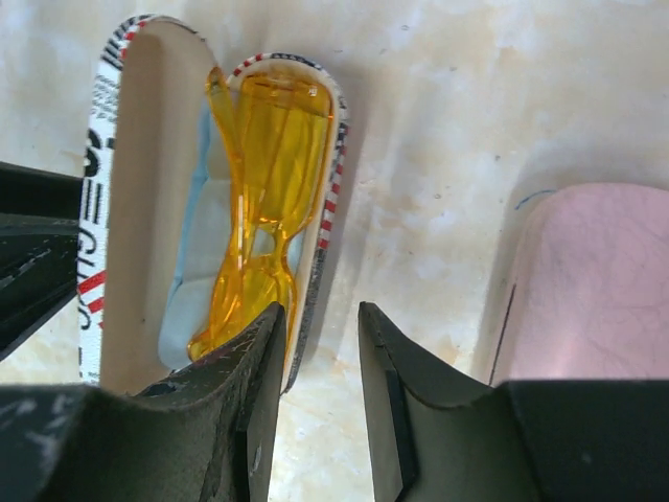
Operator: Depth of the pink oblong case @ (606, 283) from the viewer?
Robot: 13.6cm
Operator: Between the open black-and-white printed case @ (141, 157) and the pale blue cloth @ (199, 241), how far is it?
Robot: 4.9cm
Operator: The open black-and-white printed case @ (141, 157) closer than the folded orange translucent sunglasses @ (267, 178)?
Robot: yes
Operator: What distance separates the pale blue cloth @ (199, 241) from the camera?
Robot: 18.3cm
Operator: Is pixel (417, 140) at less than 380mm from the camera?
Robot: yes
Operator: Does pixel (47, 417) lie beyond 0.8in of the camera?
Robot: yes
